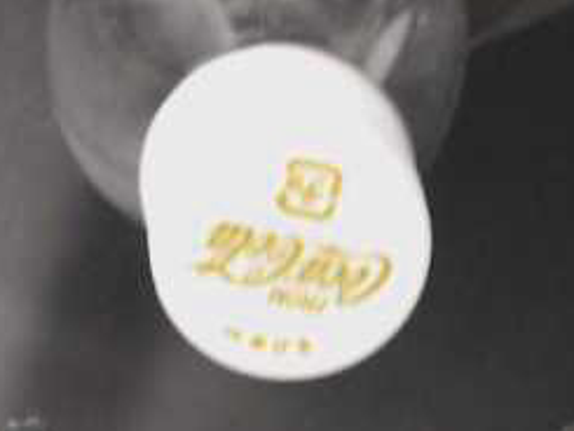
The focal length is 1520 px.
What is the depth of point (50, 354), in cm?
33.7
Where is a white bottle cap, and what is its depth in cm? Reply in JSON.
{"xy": [287, 219], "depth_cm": 15.3}
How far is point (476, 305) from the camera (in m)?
0.338
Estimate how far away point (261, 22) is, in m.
0.192
